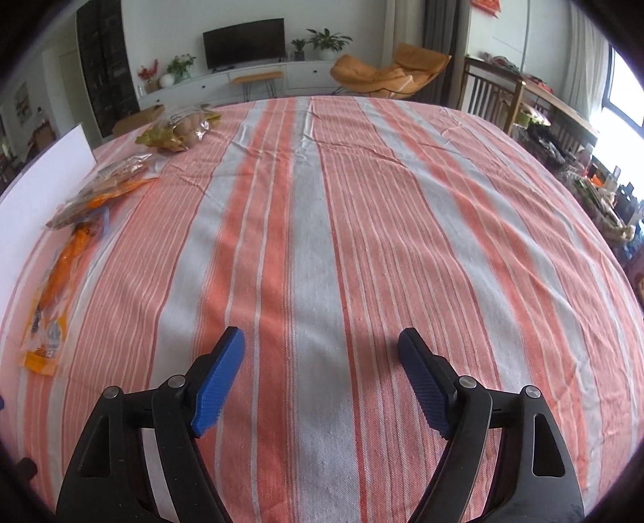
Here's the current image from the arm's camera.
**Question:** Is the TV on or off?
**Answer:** The TV looks off, as its screen is dark.

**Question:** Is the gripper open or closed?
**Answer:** It's open.

**Question:** what depth is the surface at [246, 105] at
I need it in centimetres.
**Answer:** approximately 38.0 cm

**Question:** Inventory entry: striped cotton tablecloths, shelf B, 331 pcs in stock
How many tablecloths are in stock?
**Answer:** There are 331 pcs in stock.

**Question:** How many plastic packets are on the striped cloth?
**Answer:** There are three plastic packets on the striped cloth.

**Question:** How far is the surface at [326, 201] away from the yellowish bag seen at [179, 131] in centimetres?
**Answer:** approximately 21.7 cm

**Question:** How distant is the surface at [394, 298] from the spot seen at [322, 225] in centimetres?
**Answer:** approximately 7.1 cm

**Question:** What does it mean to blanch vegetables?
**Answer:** Boil briefly, then chill in ice water.

